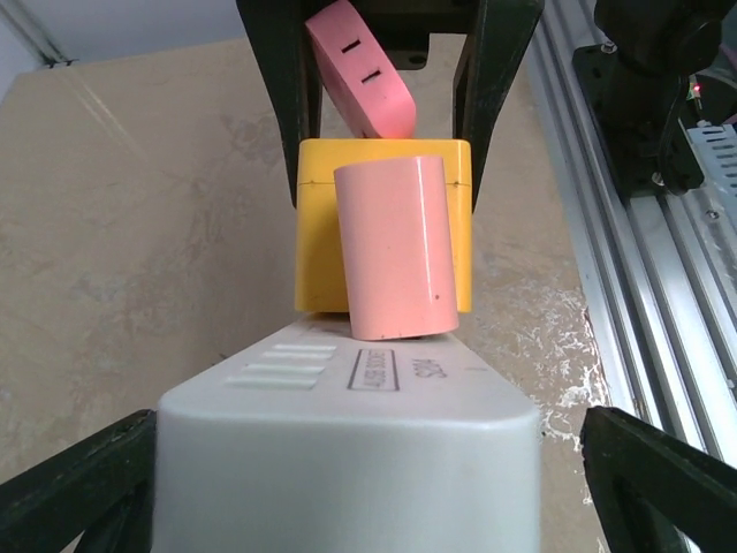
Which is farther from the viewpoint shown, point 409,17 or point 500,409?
point 409,17

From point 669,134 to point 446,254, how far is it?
0.40m

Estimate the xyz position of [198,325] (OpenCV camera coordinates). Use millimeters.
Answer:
(-155, 43, 406)

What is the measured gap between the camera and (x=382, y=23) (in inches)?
7.11

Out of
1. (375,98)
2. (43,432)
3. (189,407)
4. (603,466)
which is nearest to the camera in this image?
(189,407)

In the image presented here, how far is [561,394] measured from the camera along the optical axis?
33.1cm

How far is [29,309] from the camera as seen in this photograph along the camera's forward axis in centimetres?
44.5

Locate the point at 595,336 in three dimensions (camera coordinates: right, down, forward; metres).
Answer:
(0.176, 0.046, 0.348)

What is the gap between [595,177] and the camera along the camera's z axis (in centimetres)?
42.1

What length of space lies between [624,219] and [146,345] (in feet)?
1.45

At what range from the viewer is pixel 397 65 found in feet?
0.68

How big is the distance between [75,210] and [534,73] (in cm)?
53.6

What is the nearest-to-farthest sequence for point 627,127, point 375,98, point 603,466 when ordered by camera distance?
point 603,466 → point 375,98 → point 627,127

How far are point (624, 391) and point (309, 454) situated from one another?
34.0 cm

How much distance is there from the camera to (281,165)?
48.5cm

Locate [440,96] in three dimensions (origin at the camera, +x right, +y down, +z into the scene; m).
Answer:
(0.078, -0.202, 0.498)

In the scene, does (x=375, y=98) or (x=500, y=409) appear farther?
(x=375, y=98)

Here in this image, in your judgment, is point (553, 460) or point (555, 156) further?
point (555, 156)

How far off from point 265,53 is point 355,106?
3.8 cm

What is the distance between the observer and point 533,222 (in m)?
0.40

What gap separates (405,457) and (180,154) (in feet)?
1.77

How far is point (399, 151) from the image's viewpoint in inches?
5.93

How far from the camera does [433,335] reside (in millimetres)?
119
